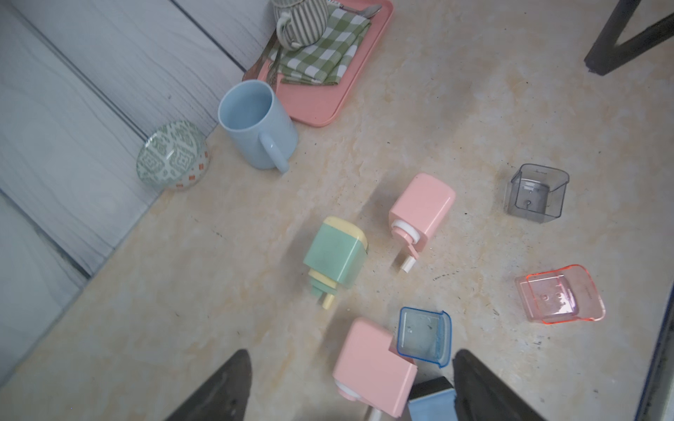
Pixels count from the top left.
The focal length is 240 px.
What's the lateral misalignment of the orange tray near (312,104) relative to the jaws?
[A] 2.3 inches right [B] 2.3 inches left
B
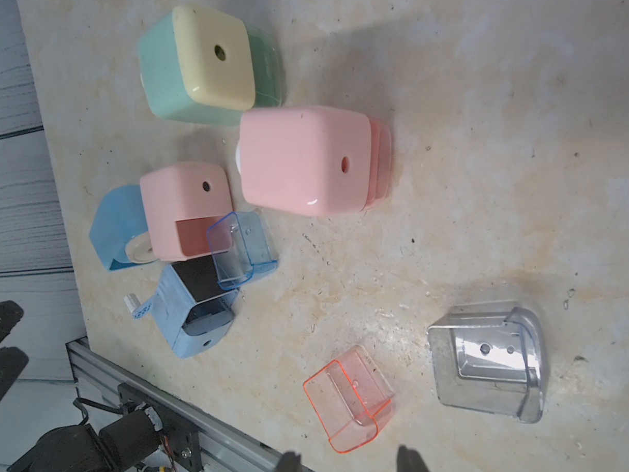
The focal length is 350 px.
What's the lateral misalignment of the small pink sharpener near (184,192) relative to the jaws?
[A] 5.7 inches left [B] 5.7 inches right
A
